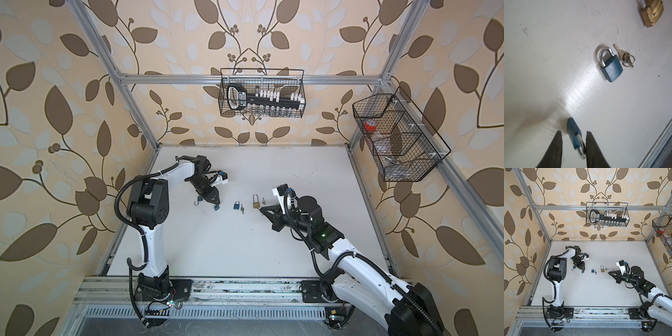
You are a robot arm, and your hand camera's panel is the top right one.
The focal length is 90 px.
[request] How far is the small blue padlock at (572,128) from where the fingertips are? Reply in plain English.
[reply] Straight-line range from the fingertips to the small blue padlock at (572,128): 1.9cm.
